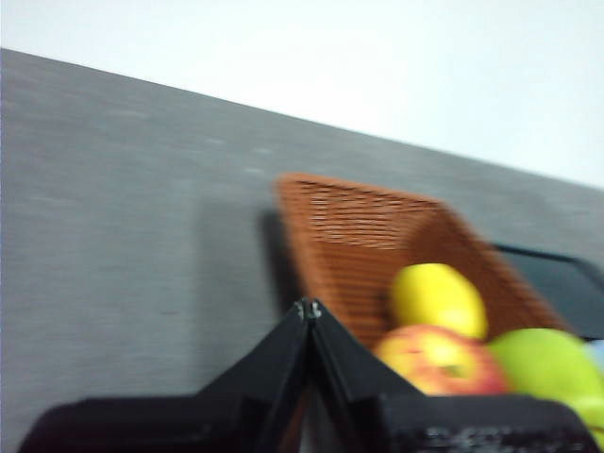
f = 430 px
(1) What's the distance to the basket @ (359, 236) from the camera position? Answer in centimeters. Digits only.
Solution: 42.5
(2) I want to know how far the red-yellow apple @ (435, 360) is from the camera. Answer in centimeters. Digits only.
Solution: 21.7
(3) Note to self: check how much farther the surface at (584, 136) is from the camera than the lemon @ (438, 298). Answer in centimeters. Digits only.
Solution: 63.0
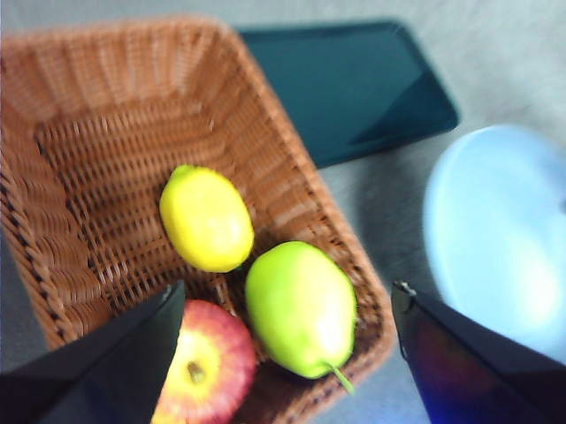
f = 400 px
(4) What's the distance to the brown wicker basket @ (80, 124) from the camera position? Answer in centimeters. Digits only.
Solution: 30.1
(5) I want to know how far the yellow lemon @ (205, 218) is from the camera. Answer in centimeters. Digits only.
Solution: 25.4
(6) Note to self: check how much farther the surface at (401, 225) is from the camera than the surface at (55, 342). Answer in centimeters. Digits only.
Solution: 18.8
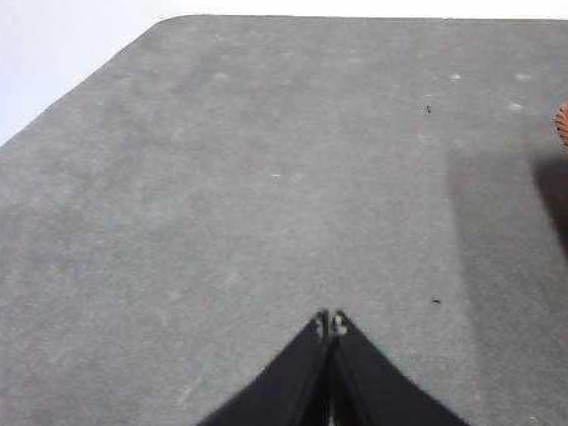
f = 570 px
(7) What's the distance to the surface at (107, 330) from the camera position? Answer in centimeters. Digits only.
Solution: 29.5
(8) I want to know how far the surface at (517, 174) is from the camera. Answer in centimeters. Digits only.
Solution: 39.4
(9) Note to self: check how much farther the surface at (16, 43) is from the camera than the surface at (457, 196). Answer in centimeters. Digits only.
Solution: 42.0
